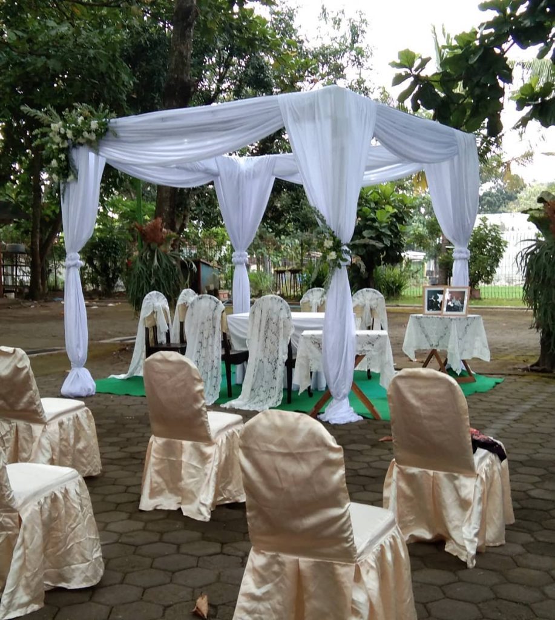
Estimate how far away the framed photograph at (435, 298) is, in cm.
694.5
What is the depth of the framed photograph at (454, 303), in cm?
684.4
